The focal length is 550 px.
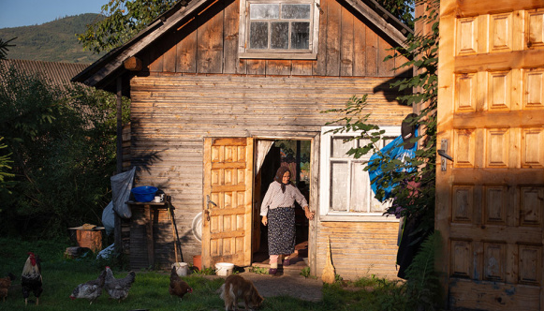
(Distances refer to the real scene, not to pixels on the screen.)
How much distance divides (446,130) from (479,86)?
0.53 m

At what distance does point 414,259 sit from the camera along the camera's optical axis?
18.3 feet

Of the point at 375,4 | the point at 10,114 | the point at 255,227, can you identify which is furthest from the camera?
the point at 10,114

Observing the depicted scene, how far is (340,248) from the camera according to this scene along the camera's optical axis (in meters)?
10.5

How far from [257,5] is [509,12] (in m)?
6.21

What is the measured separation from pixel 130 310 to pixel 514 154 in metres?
5.27

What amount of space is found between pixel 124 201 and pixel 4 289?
114 inches

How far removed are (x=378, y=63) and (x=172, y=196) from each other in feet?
15.6

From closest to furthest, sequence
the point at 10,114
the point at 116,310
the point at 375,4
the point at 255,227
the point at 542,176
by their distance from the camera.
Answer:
the point at 542,176
the point at 116,310
the point at 375,4
the point at 255,227
the point at 10,114

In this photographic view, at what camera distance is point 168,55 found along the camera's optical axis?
35.3ft

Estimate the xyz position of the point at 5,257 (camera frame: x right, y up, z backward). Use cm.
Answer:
(-637, -242, -1309)

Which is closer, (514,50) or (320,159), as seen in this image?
(514,50)

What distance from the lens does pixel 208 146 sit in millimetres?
10470

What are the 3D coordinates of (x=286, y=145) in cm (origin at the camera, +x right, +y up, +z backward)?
(83, 58, -3241)

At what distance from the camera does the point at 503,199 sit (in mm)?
5216

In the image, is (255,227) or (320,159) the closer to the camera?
(320,159)

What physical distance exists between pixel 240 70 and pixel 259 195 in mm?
3537

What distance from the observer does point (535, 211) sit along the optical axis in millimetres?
5060

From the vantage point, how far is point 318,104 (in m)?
10.6

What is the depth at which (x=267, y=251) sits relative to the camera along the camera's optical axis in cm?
1338

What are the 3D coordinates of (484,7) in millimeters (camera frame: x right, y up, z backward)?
(2086, 1447, -5384)

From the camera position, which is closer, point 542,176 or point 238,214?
point 542,176

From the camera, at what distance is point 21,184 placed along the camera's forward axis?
15.7 metres
